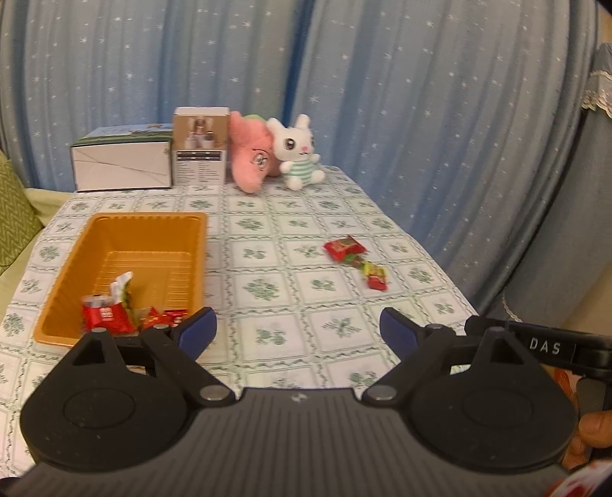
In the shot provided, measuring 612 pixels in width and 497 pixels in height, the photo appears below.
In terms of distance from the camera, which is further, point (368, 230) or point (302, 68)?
point (302, 68)

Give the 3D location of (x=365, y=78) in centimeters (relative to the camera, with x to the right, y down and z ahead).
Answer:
(22.3, -54.8, 83.2)

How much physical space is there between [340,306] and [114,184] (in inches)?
23.64

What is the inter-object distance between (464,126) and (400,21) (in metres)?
0.46

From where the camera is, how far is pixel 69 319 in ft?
0.91

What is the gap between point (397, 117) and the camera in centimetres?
90.1

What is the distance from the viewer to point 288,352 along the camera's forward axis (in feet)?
1.14

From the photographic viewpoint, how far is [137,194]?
60.7 cm

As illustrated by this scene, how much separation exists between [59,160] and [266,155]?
1.04 metres

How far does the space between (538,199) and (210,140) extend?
1.33 metres

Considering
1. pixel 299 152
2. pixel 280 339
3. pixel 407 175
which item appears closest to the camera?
pixel 280 339

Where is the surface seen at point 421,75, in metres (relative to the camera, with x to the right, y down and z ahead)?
(0.424, -0.574, 0.802)

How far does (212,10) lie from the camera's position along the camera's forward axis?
25.85 inches

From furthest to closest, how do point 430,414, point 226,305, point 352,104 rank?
1. point 352,104
2. point 226,305
3. point 430,414

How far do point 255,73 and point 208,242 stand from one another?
0.57m

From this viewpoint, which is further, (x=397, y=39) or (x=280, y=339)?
(x=397, y=39)

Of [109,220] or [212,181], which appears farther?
[212,181]

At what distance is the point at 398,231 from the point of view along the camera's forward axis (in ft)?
2.13

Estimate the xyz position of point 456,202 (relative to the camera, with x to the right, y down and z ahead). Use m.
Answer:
(0.692, -0.171, 1.107)

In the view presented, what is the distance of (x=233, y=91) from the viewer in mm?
833

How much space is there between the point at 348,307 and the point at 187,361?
38.0 cm

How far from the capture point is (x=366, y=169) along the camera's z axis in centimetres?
102.5

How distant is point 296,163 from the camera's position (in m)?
0.70
